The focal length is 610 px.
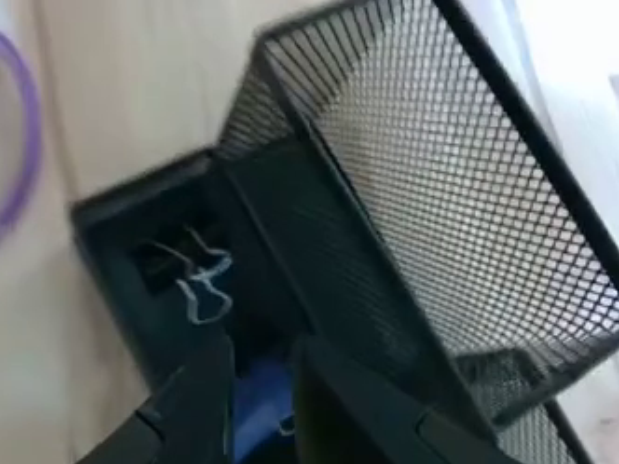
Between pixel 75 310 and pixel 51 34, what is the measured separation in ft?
0.348

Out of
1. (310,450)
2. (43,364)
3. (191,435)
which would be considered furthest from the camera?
(43,364)

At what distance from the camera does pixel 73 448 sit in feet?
0.616

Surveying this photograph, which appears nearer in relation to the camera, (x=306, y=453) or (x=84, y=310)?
(x=306, y=453)

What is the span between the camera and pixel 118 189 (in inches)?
7.99

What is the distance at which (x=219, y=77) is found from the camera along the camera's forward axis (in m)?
0.241

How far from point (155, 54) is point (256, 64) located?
4.12 inches

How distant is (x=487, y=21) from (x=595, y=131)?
0.069 metres

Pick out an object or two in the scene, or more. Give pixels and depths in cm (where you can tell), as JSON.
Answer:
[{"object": "black mesh organizer", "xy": [407, 252]}, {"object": "binder clip", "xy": [191, 282], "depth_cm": 20.7}]

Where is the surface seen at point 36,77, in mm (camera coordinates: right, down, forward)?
(-101, -58, 217)

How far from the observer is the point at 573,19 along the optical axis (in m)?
0.309

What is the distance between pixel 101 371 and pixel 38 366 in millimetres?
21

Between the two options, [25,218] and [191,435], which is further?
[25,218]

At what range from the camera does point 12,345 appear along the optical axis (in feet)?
0.622

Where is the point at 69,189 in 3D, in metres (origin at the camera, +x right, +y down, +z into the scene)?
(-0.086, -0.016, 0.210)

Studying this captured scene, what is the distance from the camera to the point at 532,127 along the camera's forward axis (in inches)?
6.22

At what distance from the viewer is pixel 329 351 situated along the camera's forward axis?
10.0 cm

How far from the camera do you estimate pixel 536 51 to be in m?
0.297
